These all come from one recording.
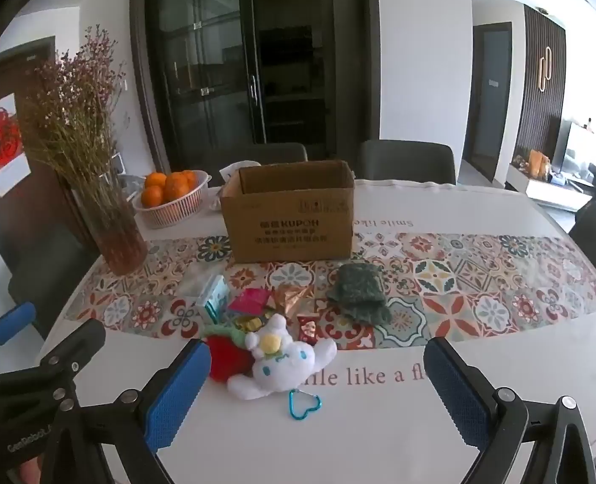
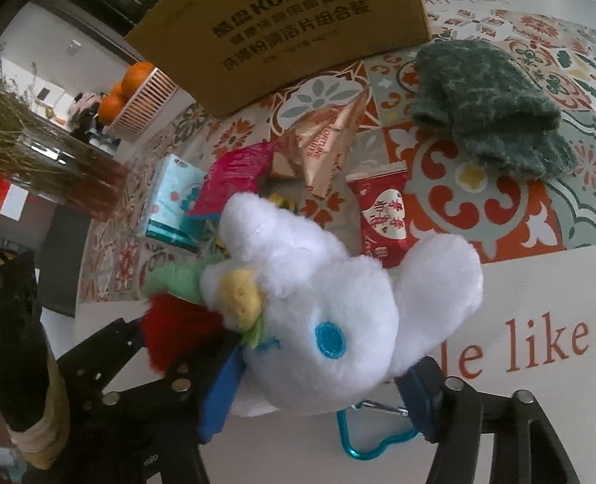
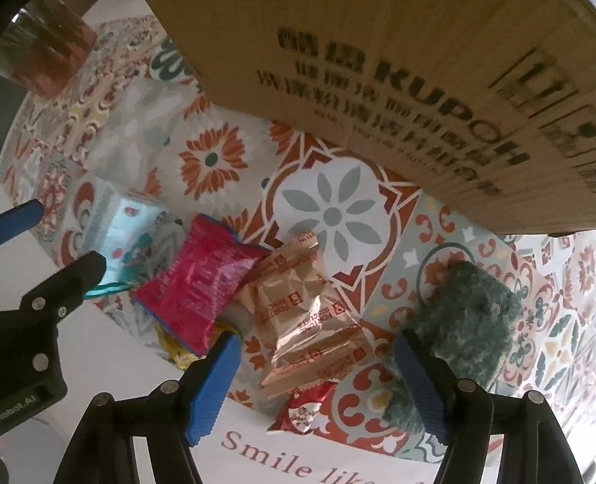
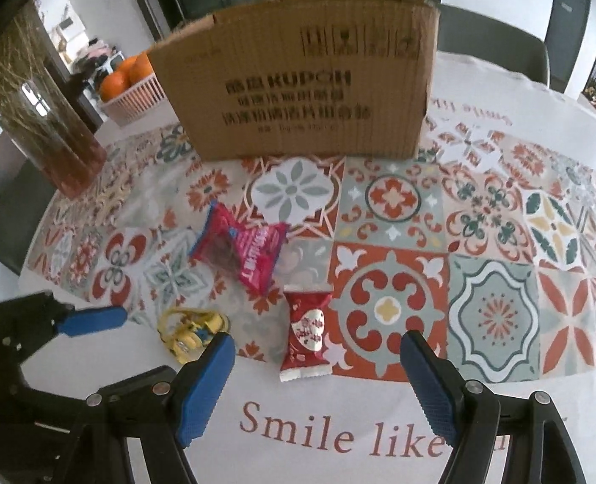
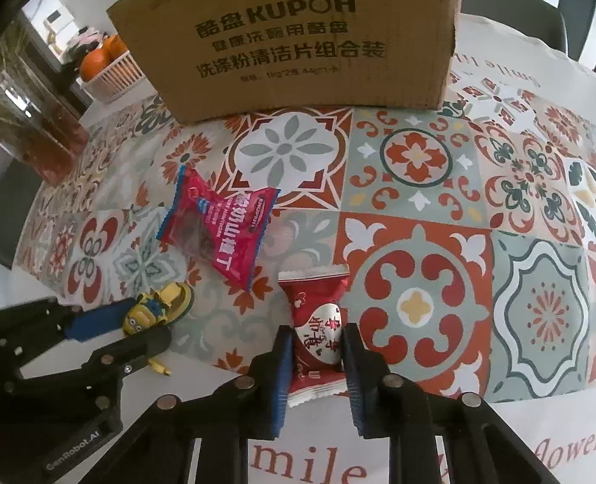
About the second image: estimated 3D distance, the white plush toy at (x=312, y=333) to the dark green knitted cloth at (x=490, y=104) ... 5.5 inches
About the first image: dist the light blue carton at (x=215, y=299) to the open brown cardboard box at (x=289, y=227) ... 7.0 inches
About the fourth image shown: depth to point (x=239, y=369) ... 6.7 inches
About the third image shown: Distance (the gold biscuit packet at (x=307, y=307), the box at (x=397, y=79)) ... 4.4 inches
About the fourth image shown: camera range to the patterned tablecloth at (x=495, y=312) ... 6.0 inches
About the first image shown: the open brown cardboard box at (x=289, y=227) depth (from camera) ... 18.2 inches
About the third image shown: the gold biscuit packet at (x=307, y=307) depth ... 5.2 inches
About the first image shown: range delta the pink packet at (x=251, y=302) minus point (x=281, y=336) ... 3.3 inches
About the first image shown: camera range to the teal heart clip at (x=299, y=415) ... 10.8 inches
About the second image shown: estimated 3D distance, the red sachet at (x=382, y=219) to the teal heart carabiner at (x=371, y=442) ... 4.6 inches
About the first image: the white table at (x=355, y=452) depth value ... 9.0 inches
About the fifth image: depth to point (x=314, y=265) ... 5.6 inches
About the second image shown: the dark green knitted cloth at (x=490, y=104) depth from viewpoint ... 3.7 inches
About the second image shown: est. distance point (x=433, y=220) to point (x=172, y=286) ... 5.5 inches
